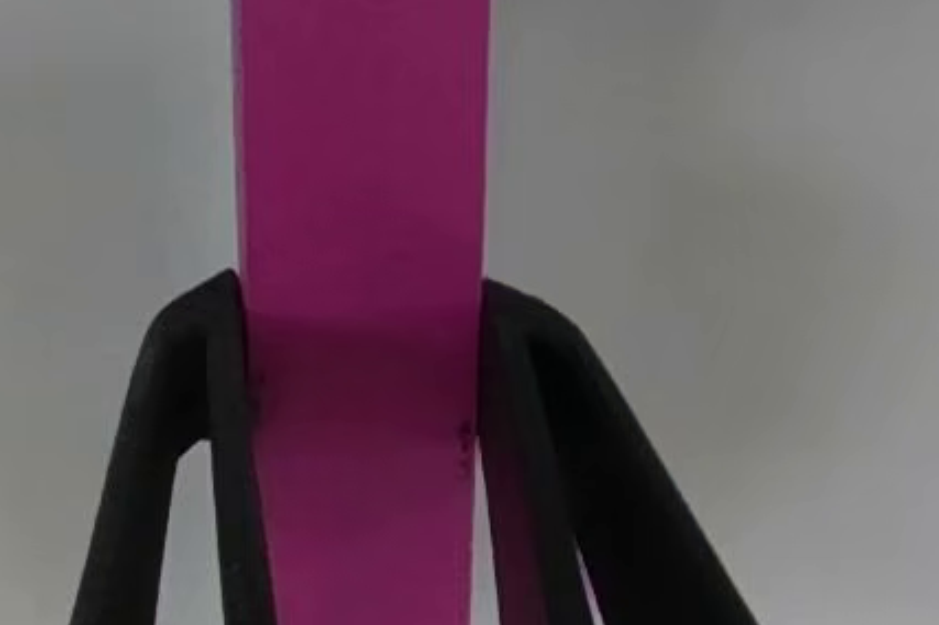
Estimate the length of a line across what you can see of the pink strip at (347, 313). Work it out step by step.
Real span ≈ 2.0 cm
Opposite edges: (245, 313), (480, 313)
Apparent span = 480 − 245 = 235 px
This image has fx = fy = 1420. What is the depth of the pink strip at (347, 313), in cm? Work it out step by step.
Depth = focal length × real span ÷ apparent span = 1420 × 2.0 ÷ 235 = 12.1 cm
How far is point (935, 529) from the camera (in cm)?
16.6
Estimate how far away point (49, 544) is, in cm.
16.2
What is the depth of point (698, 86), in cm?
15.1
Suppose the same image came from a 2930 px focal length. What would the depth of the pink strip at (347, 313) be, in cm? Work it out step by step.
Depth = focal length × real span ÷ apparent span = 2930 × 2.0 ÷ 235 = 24.9 cm
